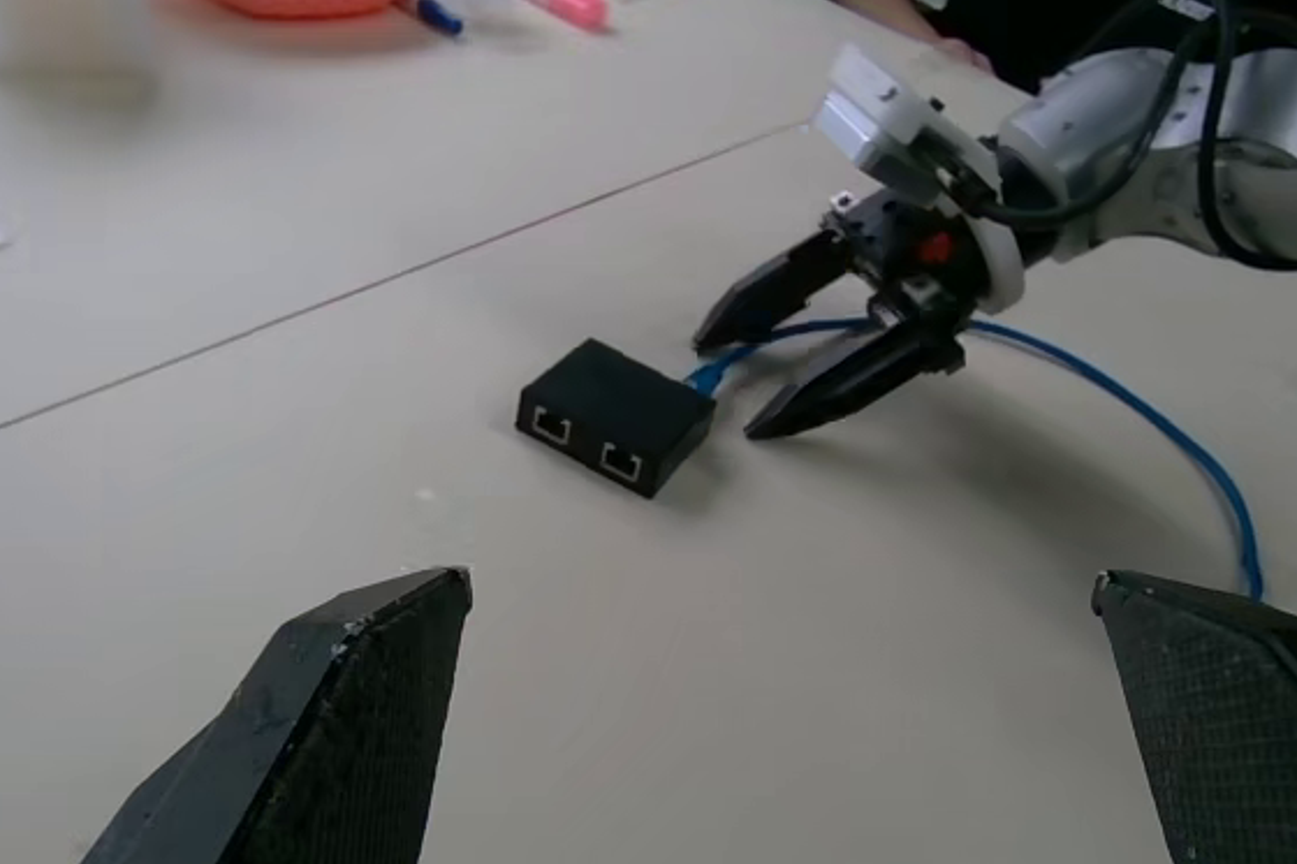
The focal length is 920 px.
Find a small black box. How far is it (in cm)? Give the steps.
Pixel: (621, 418)
Edge pixels: (543, 375), (689, 455)
Size in pixels = sqrt((689 - 543)^2 + (455 - 375)^2) = 166 px
Actual size ≈ 5.8 cm
Distance from the camera = focal length * actual size / size in pixels = 920 * 5.8 / 166 = 32.1 cm
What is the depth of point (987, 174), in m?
0.32
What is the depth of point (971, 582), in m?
0.32
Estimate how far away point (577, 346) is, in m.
0.33
